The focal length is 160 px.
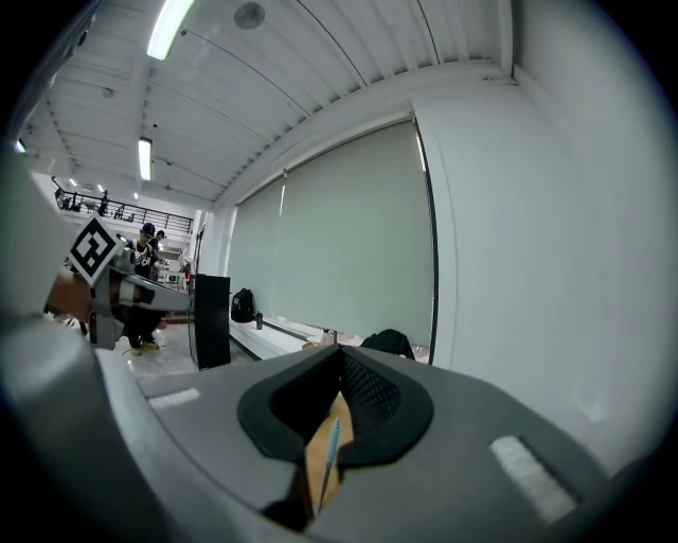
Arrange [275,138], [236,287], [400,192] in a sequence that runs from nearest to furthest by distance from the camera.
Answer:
[400,192] < [275,138] < [236,287]

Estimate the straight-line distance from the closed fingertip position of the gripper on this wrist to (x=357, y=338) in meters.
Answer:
1.464

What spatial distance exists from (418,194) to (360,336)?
117.3 centimetres

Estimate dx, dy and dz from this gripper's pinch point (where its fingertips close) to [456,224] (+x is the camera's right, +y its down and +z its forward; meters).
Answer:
(0.615, -0.294, 0.629)

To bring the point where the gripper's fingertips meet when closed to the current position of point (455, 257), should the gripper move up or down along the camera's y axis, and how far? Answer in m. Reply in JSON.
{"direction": "up", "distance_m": 0.116}

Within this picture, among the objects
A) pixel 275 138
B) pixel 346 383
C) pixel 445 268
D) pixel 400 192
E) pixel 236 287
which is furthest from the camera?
pixel 236 287

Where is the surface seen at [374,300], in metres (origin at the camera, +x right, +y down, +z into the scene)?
(0.244, 0.235, 1.180)

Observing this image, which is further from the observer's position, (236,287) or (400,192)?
(236,287)

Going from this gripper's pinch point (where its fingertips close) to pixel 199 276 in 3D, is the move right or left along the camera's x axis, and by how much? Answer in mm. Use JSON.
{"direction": "left", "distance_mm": 1447}

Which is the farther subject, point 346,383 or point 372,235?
point 372,235

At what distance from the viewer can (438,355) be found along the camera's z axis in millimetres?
716

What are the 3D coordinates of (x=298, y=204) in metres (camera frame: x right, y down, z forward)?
(-0.511, -0.761, 1.759)

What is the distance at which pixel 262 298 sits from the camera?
2.026 meters

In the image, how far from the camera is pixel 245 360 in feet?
5.622

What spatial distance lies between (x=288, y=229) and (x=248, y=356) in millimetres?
1759

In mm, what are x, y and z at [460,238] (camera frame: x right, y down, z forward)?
(618, -164, 721)

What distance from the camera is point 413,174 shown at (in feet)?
3.524

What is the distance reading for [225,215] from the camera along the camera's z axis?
9.385ft

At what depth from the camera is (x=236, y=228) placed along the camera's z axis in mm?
2778

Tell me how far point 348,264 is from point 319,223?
1.784 feet

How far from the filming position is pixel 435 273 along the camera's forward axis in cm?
96.7

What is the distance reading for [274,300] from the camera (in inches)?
72.51

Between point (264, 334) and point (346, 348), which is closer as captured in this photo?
point (346, 348)

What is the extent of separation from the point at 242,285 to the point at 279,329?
110.9cm

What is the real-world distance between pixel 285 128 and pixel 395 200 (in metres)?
1.724

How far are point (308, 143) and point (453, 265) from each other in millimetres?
1890

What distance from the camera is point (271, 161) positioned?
184.6cm
